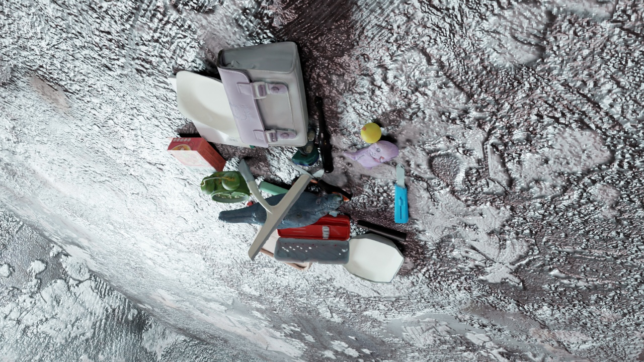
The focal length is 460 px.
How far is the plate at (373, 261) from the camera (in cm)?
132.3
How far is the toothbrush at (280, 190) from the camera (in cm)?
121.7
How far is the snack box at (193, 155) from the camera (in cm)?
120.4
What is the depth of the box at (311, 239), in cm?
121.8
